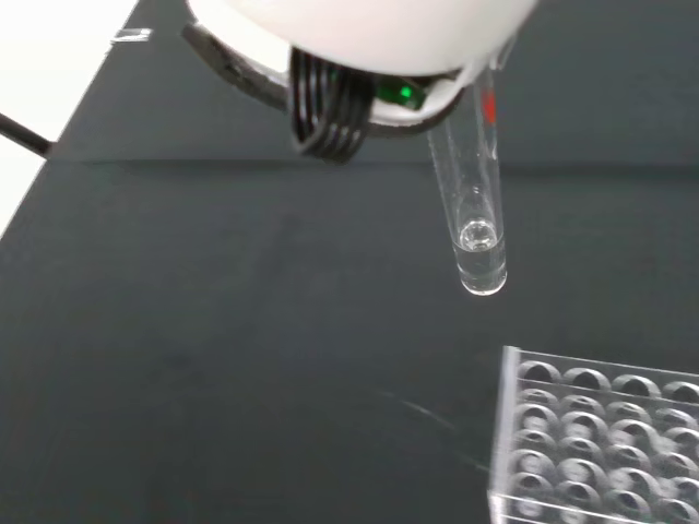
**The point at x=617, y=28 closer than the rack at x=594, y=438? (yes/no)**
No

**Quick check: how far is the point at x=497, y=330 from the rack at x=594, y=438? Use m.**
0.093 m

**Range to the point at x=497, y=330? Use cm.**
45.7 cm

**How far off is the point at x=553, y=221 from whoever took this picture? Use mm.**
497 mm

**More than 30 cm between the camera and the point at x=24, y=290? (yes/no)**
Yes

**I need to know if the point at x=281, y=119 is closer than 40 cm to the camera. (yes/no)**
No

